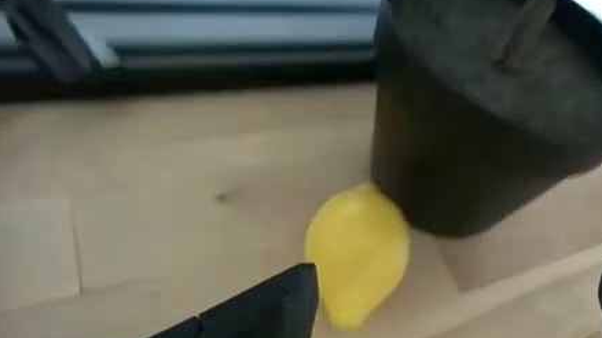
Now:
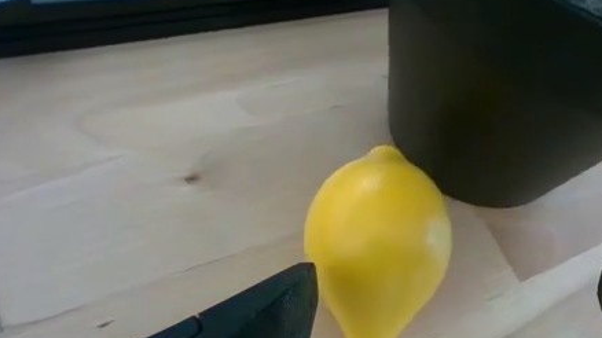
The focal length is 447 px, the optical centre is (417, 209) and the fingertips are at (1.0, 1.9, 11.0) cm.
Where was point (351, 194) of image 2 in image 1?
[340, 216]
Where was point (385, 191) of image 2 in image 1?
[364, 215]
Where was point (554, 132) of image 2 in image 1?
[483, 182]
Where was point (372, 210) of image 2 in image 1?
[354, 228]
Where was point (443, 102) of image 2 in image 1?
[409, 157]
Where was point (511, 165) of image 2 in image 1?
[457, 203]
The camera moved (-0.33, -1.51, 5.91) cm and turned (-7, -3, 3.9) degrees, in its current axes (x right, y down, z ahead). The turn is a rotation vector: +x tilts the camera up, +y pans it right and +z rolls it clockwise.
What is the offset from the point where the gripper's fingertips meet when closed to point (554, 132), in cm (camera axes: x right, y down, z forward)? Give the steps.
Match in image 1: (483, 182)
Lens distortion: small
Corrected for the turn = (483, 182) rotated by (7, 3, -3.9) degrees = (504, 121)
Disparity in x = 504 − 554 = -50 px
Pixels from centre = 504 − 417 = 87 px
Depth = (focal length × move right − pixels from centre × move ahead) / disparity = (447 × (-0.33) − 87 × 5.91) / (-50) = (-147.51 − 514.17) / (-50) = -661.68 / (-50) = 13.2 cm
Right of the camera = (x − centre x) × depth / focal length = (554 − 417) × 13.2 / 447 = 4.0 cm
Down from the camera = (y − centre y) × depth / focal length = (132 − 209) × 13.2 / 447 = -2.3 cm
From the fingertips = (right, down, depth) − fingertips = (4.0, -2.3, 13.2) − (1.0, 1.9, 11.0) = (3.0, -4.2, 2.2) cm
Between the fingers? no
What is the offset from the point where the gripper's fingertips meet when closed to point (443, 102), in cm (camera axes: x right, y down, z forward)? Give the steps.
Match in image 1: (409, 157)
Lens distortion: small
Corrected for the turn = (409, 157) rotated by (7, 3, -3.9) degrees = (427, 100)
Disparity in x = 427 − 443 = -16 px
Pixels from centre = 427 − 417 = 10 px
Depth = (focal length × move right − pixels from centre × move ahead) / disparity = (447 × (-0.33) − 10 × 5.91) / (-16) = (-147.51 − 59.1) / (-16) = -206.61 / (-16) = 12.9 cm
Right of the camera = (x − centre x) × depth / focal length = (443 − 417) × 12.9 / 447 = 0.8 cm
Down from the camera = (y − centre y) × depth / focal length = (102 − 209) × 12.9 / 447 = -3.1 cm
From the fingertips = (right, down, depth) − fingertips = (0.8, -3.1, 12.9) − (1.0, 1.9, 11.0) = (-0.2, -5.0, 1.9) cm
Between the fingers? no
